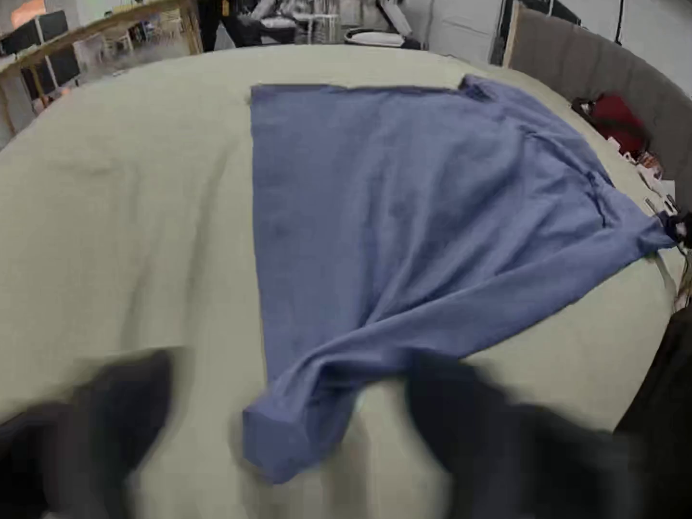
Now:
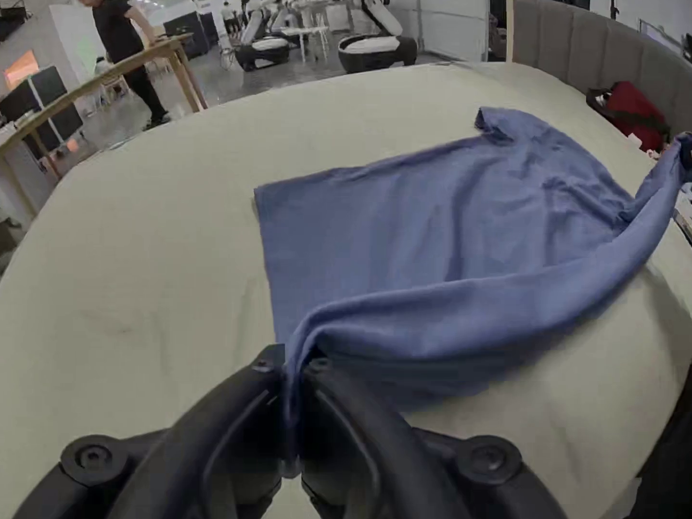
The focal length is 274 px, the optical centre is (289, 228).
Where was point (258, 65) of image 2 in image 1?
[263, 41]
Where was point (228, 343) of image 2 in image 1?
[204, 172]
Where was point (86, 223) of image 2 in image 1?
[79, 117]
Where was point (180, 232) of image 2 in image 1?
[174, 112]
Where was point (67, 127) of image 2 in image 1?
[63, 76]
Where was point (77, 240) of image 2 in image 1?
[68, 128]
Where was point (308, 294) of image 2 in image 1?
[290, 143]
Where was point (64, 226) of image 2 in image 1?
[55, 123]
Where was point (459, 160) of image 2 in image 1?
[440, 101]
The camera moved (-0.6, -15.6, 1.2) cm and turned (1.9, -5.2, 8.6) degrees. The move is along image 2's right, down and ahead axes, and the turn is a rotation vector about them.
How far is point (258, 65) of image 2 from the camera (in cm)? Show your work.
Match in image 1: (263, 41)
Lens distortion: too large to triangulate
Estimated depth ~ 309.8 cm
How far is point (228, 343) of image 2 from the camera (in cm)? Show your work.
Match in image 1: (204, 172)
Lens distortion: too large to triangulate
Estimated depth ~ 26.3 cm
